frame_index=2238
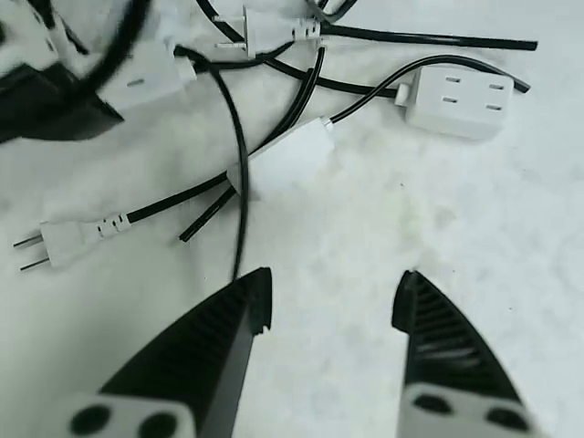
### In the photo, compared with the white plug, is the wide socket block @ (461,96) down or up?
up

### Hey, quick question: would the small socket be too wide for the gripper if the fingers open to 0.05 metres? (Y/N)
N

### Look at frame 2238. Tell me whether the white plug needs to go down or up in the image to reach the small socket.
up

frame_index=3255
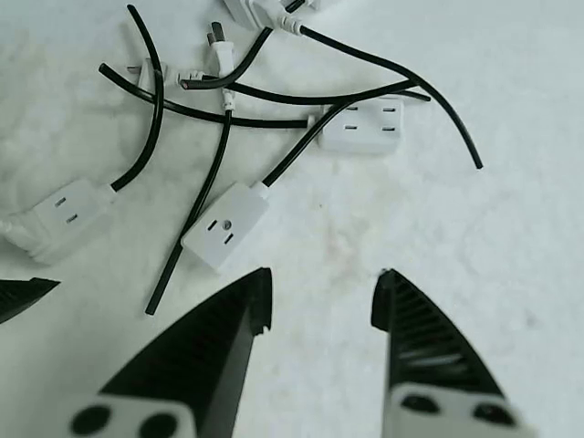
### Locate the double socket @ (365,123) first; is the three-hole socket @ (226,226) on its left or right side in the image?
left

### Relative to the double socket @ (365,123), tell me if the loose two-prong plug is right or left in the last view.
left

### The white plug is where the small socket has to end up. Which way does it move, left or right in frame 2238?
left

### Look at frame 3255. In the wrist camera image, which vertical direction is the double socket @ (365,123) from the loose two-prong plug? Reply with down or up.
down

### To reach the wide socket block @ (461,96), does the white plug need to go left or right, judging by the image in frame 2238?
right

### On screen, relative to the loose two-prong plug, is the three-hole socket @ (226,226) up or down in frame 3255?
down

